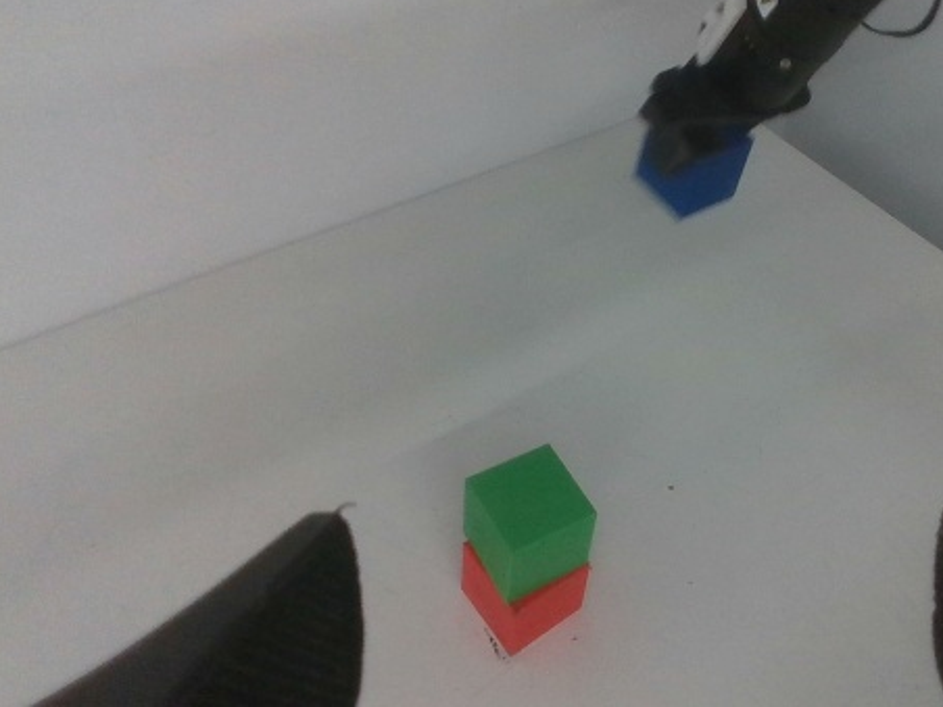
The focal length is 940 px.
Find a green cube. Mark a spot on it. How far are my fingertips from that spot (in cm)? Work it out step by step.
Where the fingertips would meet: pixel (646, 578), depth ≈ 11.9 cm
Green cube: pixel (528, 522), depth ≈ 46.3 cm
Forward = object depth − fingertip depth = 46.3 − 11.9 = 34.4 cm
Right of the fingertips ≈ -4.6 cm
Down from the fingertips ≈ 6.2 cm
Total distance = √(forward² + right² + down²) = √(34.4² + (-4.6)² + 6.2²) = 35.3 cm
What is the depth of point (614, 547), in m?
0.588
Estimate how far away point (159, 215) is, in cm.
66.4
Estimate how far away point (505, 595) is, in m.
0.487
